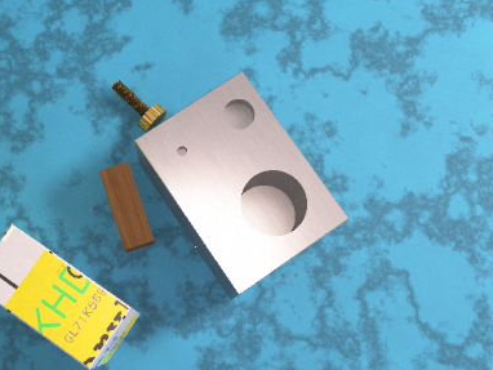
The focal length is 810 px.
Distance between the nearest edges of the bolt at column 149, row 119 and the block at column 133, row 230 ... 2.3 centimeters
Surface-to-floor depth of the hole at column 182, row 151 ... 0.6 centimeters
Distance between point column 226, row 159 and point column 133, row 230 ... 7.9 centimeters
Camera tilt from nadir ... 12°
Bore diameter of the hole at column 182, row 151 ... 0.6 centimeters
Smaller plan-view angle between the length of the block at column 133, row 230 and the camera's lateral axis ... 70°
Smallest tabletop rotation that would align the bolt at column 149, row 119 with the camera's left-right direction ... 42°
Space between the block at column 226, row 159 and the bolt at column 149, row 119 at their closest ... 1.3 centimeters
